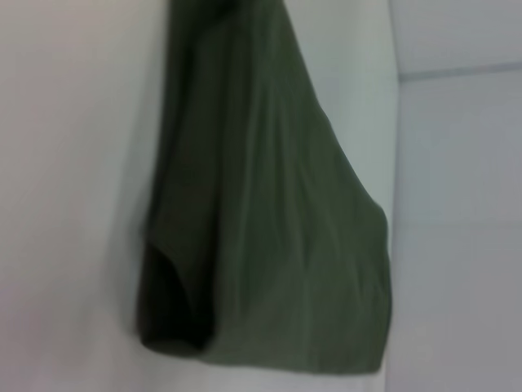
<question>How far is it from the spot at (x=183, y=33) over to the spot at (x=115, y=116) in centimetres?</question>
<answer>7.2 cm</answer>
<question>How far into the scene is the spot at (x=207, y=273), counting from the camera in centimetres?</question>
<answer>23.0 cm</answer>
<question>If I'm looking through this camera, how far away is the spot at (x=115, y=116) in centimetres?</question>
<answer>18.9 cm</answer>
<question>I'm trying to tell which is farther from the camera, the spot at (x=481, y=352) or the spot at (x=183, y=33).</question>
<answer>The spot at (x=481, y=352)</answer>
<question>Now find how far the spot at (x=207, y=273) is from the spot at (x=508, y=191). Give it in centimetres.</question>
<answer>93.4 cm</answer>
